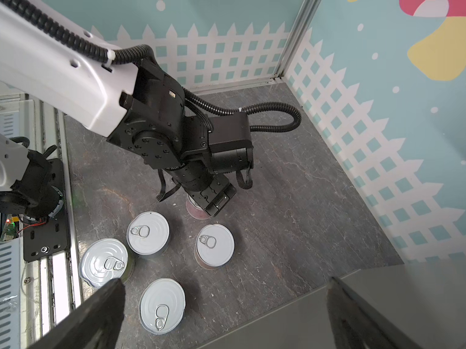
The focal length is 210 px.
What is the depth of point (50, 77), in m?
0.153
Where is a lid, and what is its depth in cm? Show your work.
Pixel: (163, 296)
Edge pixels: (140, 301), (183, 310)
Size in pixels = √((183 - 140)² + (310 - 301)²) = 44 px
Actual size ≈ 7.3 cm
Distance from the camera = focal length · actual size / size in pixels = 210 · 7.3 / 44 = 34.8 cm
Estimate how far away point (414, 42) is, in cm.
44.4
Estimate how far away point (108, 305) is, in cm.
8.3
